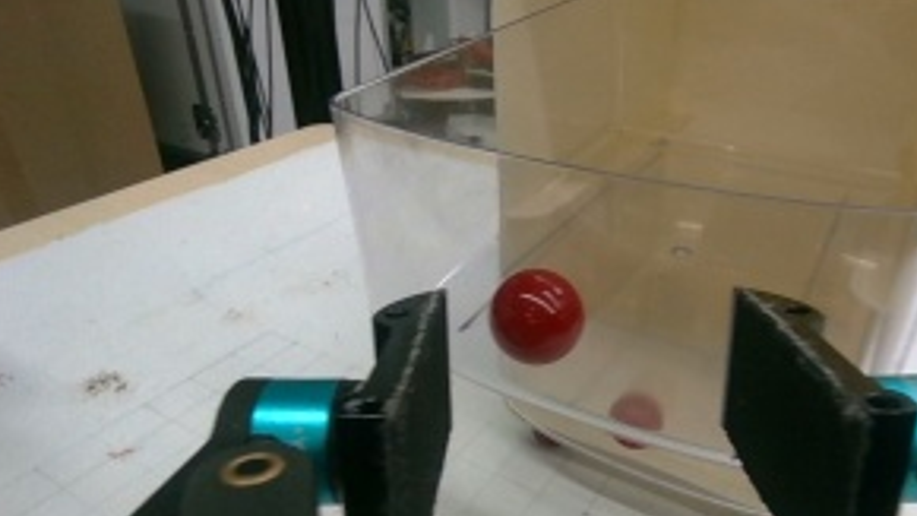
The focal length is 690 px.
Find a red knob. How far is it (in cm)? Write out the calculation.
Location: (535, 318)
Opposite edges: (537, 270), (537, 362)
Size in the image = 362 − 270 = 92 px
Real size ≈ 1.6 cm
Depth = focal length × real size / size in the image = 690 × 1.6 / 92 = 12.0 cm
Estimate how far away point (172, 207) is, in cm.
50.2
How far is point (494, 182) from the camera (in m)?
0.126
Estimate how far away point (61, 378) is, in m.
0.324
